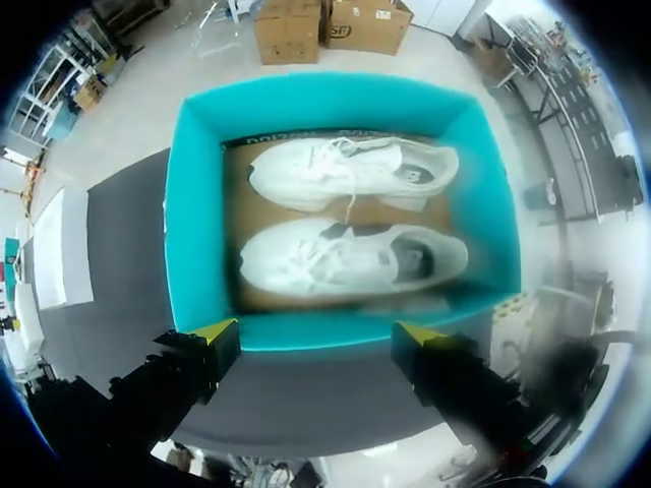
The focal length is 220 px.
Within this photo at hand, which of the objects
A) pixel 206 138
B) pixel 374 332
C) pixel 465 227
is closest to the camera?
pixel 374 332

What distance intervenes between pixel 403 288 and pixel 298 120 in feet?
0.889

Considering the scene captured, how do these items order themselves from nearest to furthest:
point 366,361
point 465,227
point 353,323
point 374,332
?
point 374,332
point 353,323
point 465,227
point 366,361

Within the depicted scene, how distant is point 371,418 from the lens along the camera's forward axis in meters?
0.318

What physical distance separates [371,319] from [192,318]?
0.652 ft

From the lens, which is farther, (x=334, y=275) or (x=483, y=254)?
(x=483, y=254)

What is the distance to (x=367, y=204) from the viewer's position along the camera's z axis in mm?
328

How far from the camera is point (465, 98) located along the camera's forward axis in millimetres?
200

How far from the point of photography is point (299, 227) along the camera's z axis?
10.53 inches

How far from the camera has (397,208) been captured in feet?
1.079

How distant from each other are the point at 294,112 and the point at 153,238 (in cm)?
33.5

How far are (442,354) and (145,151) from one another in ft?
2.356

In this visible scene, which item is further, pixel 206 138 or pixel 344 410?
pixel 344 410

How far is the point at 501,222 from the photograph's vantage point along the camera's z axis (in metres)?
0.211

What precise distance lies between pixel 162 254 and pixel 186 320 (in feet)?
0.702

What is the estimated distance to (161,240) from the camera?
0.320 metres

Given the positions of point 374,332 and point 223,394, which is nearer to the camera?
point 374,332

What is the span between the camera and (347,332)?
0.641ft

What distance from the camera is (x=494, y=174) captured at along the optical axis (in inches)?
8.23

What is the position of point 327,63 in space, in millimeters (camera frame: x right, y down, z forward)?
(23, -503, 436)

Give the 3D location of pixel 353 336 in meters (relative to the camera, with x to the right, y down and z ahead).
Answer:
(0.032, 0.084, 0.186)

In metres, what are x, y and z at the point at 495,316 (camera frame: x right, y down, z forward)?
(0.400, 0.161, 0.342)

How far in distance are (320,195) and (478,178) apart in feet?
0.791
